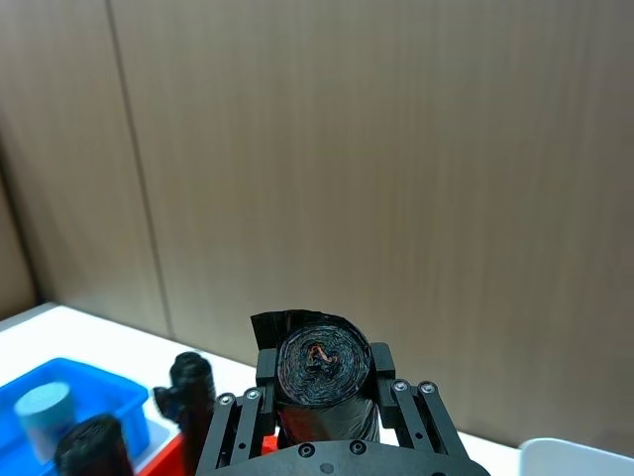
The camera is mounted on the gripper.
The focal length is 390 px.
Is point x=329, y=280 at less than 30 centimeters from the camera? No
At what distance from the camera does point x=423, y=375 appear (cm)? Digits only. 45.9
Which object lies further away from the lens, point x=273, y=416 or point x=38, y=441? point x=38, y=441
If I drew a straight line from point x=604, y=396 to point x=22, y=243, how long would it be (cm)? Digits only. 102.0
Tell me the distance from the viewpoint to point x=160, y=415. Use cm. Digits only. 34.4
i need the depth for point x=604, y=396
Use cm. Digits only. 36.9
